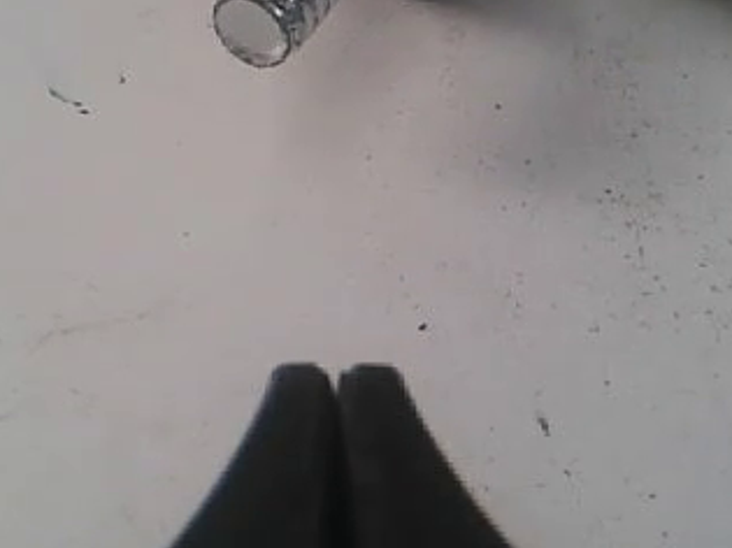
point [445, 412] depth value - 0.258m
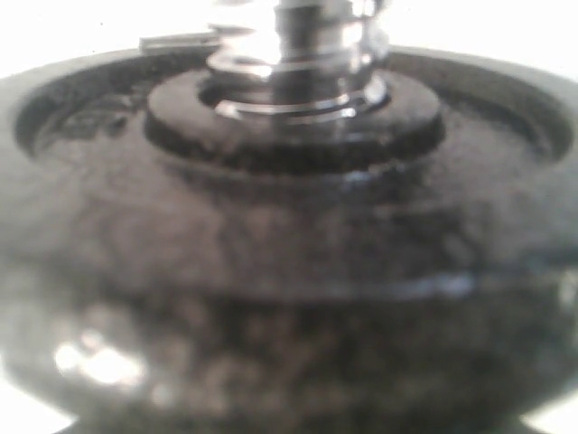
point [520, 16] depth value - 0.191m
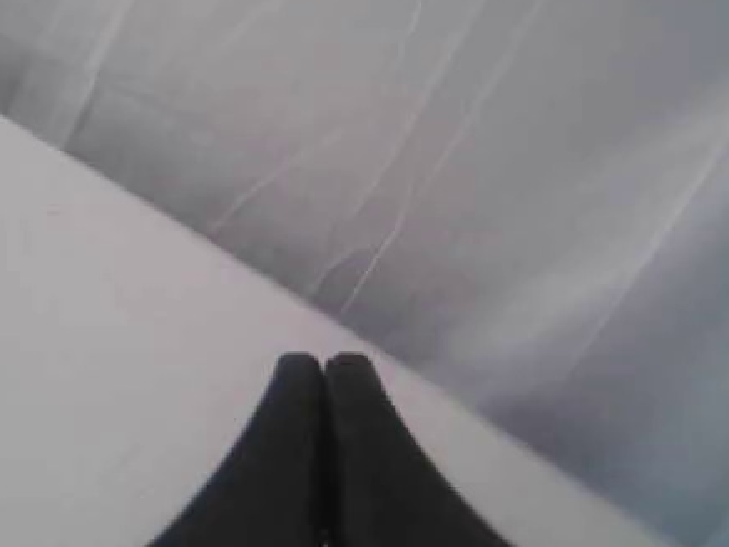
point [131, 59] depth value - 0.720m
